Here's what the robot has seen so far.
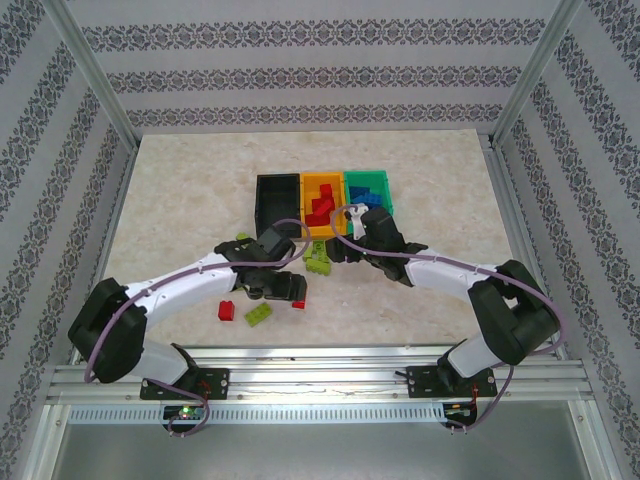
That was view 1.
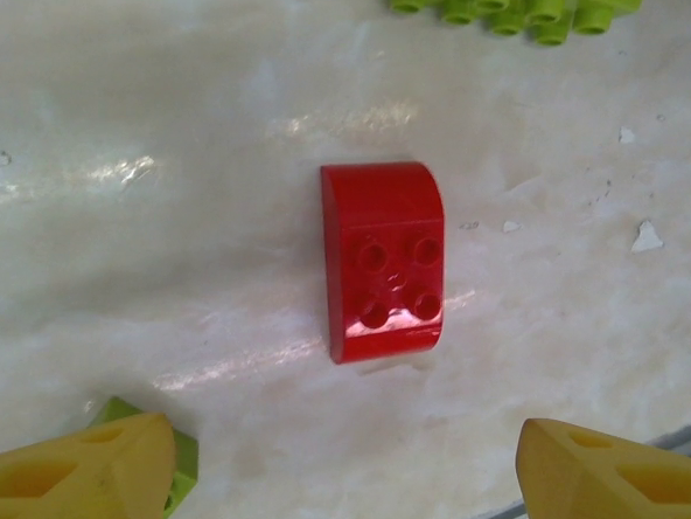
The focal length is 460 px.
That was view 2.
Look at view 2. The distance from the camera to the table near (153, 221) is 12.8 cm.
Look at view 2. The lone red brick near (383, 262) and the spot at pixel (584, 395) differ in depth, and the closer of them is the lone red brick near (383, 262).
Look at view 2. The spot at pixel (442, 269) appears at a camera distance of 13.6 cm.
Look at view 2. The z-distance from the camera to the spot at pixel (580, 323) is 18.1 cm.
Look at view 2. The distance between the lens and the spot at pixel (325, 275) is 14.6 cm.
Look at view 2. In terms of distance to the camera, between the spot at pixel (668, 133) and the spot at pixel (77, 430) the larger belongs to the spot at pixel (668, 133).
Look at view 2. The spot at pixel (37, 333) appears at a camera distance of 12.6 cm.
